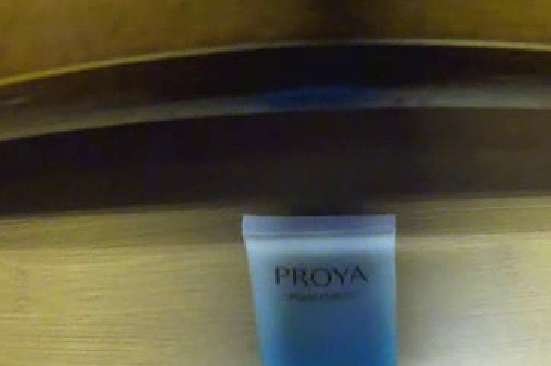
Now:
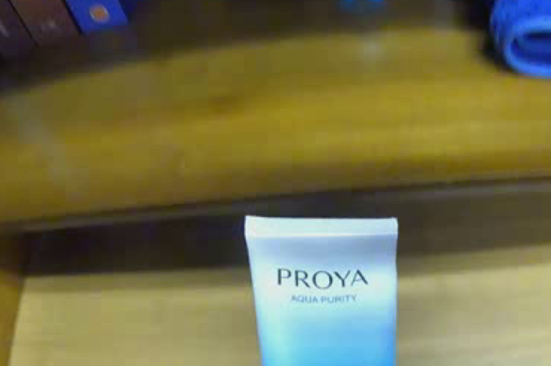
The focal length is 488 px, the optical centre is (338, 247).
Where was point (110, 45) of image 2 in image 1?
out of view
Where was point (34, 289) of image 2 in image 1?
out of view
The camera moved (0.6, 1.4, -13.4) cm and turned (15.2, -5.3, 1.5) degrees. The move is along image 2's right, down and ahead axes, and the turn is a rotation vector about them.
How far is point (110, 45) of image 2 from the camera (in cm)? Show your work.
In image 1: out of view, so can't triangulate
Depth ≈ 27.2 cm
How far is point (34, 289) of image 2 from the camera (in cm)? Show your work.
In image 1: out of view, so can't triangulate
Depth ≈ 31.1 cm
